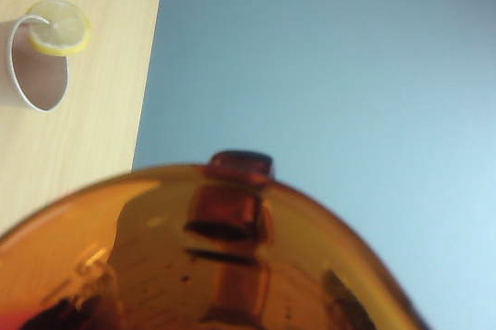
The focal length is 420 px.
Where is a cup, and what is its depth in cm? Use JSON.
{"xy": [5, 72], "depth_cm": 29.6}
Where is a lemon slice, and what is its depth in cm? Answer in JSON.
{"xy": [63, 37], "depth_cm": 34.1}
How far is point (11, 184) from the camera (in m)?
0.425
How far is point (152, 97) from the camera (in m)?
2.128
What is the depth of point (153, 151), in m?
1.989
